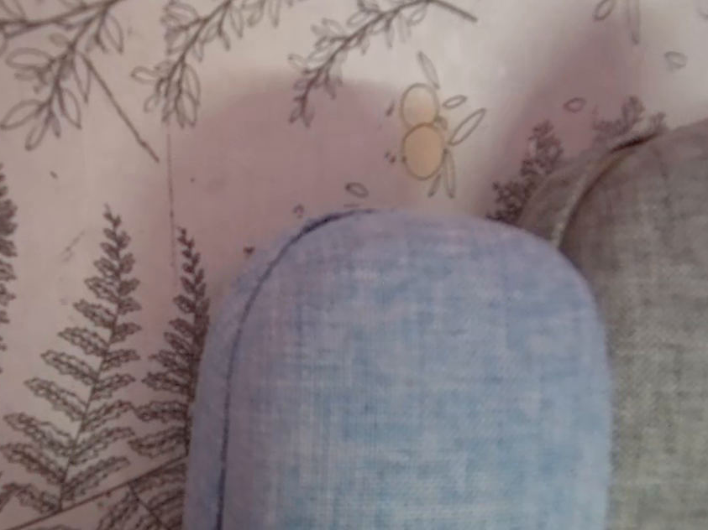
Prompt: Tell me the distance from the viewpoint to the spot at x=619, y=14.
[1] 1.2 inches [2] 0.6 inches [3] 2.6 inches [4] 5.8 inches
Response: 4

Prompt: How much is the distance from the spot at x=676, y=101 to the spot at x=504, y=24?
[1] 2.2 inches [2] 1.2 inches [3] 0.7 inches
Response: 1

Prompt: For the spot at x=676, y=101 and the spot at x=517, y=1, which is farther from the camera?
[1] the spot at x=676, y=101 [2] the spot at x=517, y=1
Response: 1

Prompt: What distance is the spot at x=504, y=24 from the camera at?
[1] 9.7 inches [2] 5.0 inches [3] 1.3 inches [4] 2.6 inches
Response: 2

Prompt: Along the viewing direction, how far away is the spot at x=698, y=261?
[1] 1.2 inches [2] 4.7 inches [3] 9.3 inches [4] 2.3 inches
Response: 2

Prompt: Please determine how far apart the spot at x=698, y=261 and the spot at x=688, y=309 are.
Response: 0.3 inches

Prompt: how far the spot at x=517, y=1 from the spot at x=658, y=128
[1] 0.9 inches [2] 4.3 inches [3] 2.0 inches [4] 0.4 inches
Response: 3

